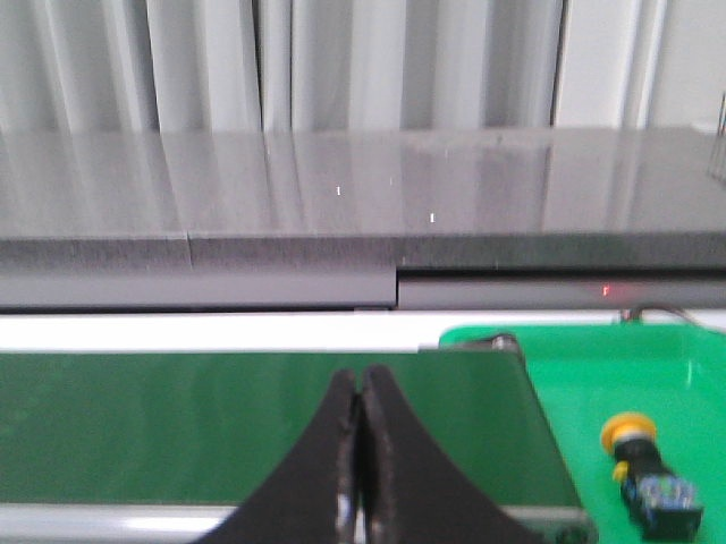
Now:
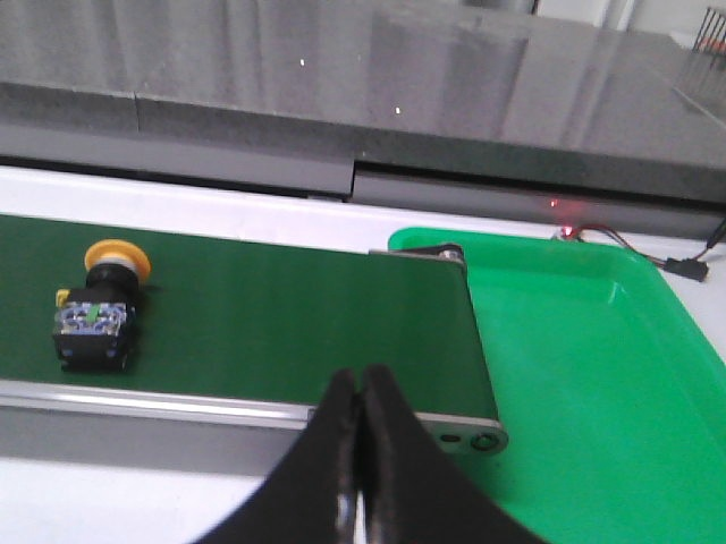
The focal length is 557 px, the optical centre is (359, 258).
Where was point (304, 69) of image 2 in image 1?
[341, 196]
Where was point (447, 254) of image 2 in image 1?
[500, 344]
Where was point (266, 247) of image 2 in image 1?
[315, 354]
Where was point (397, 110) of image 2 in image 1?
[432, 218]
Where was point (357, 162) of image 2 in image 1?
[400, 270]
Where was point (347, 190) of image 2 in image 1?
[392, 300]
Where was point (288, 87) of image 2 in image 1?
[327, 212]
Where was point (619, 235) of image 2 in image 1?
[683, 311]
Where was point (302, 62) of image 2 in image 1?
[338, 191]
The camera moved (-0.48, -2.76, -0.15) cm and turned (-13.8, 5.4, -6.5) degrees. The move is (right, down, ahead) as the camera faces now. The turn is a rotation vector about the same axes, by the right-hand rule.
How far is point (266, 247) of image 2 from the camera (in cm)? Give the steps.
In image 1: (315, 354)
Lens distortion: small
With the camera's turn undone = (315, 354) rotated by (13.8, -5.4, 6.5) degrees = (259, 211)
Parallax in y = 211 - 247 = -36 px
Pixels from centre = 211 - 258 = -47 px
Depth = (focal length × move down - pixels from centre × move ahead) / parallax = (557 × (-2.76) - (-47) × (-0.15)) / (-36) = (-1537.32 - 7.05) / (-36) = -1544.37 / (-36) = 42.9 cm
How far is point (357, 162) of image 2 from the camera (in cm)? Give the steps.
In image 1: (400, 270)
Lens distortion: small
With the camera's turn undone = (400, 270) rotated by (13.8, -5.4, 6.5) degrees = (354, 136)
Parallax in y = 136 - 162 = -26 px
Pixels from centre = 136 - 258 = -122 px
Depth = (focal length × move down - pixels from centre × move ahead) / parallax = (557 × (-2.76) - (-122) × (-0.15)) / (-26) = (-1537.32 - 18.3) / (-26) = -1555.62 / (-26) = 59.8 cm
